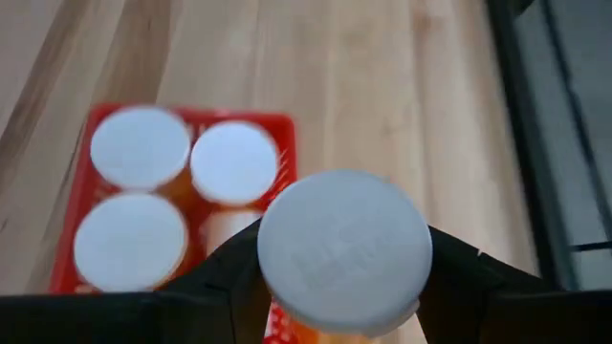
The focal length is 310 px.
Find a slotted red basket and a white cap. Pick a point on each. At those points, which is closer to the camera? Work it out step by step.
Slotted red basket: pixel (92, 189), depth: about 15.4 cm
White cap: pixel (345, 239), depth: about 8.4 cm
Depths: 8.4 < 15.4
Answer: white cap
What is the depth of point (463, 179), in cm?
27.1
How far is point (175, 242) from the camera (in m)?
0.144
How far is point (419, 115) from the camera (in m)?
0.286
